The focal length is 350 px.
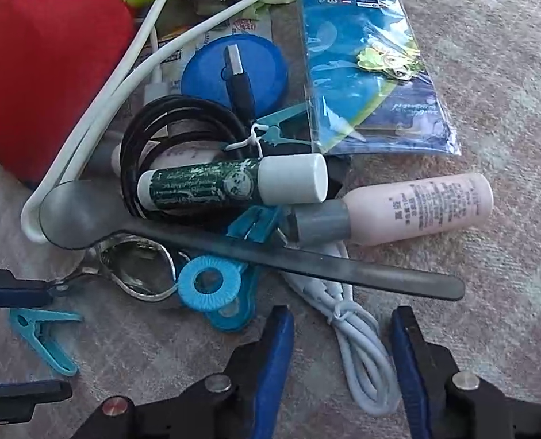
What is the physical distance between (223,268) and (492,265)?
100 mm

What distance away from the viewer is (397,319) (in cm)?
10.6

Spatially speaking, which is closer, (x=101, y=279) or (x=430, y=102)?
(x=430, y=102)

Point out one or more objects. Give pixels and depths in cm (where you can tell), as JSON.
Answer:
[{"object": "blue round case", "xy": [266, 70], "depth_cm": 14.5}, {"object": "bundled white cable", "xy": [363, 358]}, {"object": "blue packet", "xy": [369, 70], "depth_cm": 13.6}, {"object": "green-labelled tube", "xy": [230, 182], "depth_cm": 11.1}, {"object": "pink bottle", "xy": [409, 209], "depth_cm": 10.8}]

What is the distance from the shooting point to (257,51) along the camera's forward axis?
0.486ft

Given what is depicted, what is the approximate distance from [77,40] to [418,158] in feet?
0.539

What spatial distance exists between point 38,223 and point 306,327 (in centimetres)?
13.2

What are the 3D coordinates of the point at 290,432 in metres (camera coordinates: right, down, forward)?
(0.004, 0.080, 0.117)

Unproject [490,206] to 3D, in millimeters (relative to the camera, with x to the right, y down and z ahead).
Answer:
(77, -5, 108)

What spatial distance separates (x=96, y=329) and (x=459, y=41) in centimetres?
22.8

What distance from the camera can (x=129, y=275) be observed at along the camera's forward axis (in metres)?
0.145

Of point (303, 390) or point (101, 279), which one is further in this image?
point (101, 279)

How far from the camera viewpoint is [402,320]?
0.103 meters

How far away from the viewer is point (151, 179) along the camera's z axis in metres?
0.125

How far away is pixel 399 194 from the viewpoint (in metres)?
0.109

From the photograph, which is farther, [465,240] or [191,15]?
[191,15]

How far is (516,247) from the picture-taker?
0.115m

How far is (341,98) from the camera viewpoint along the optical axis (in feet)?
0.430
